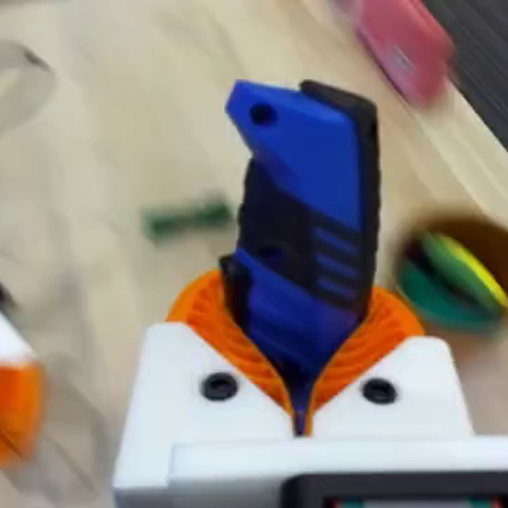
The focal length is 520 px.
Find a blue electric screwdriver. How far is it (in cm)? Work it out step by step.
Location: (298, 270)
Edge pixels: (237, 243), (376, 248)
Size in the image = √((376 - 237)² + (248 - 243)²) = 139 px
True size ≈ 4.4 cm
Distance = focal length × true size / size in the image = 520 × 4.4 / 139 = 16.5 cm
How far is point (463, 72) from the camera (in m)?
2.201
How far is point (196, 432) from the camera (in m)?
0.117
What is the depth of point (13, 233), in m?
0.564
